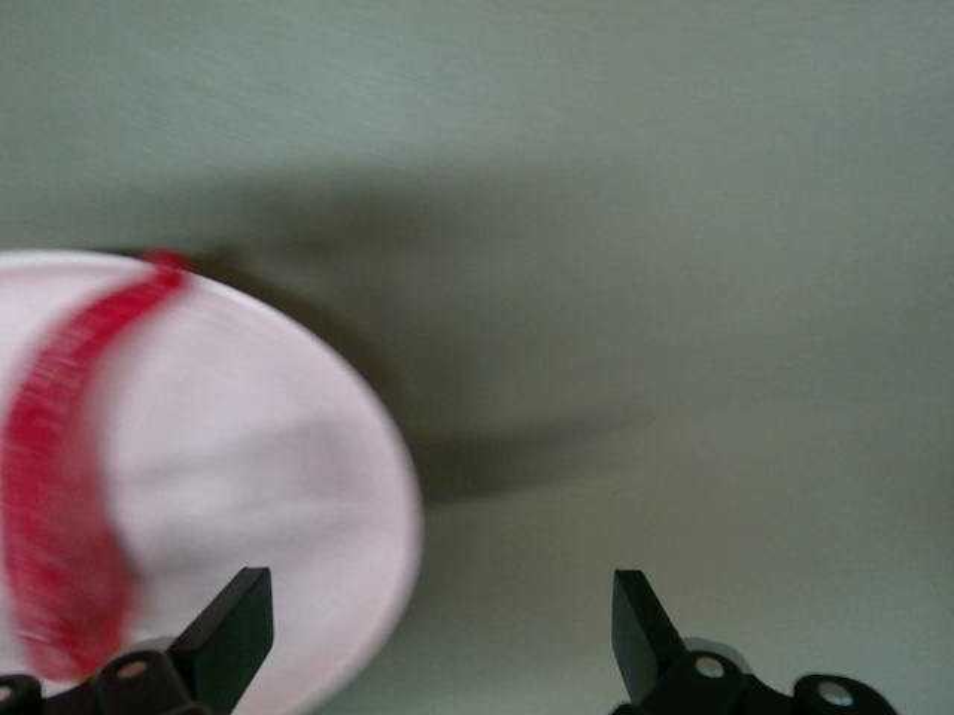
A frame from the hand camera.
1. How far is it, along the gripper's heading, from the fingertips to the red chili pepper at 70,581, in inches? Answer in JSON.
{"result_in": 1.6}
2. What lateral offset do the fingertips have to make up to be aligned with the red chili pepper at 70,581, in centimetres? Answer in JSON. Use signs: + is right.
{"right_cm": -13.8}
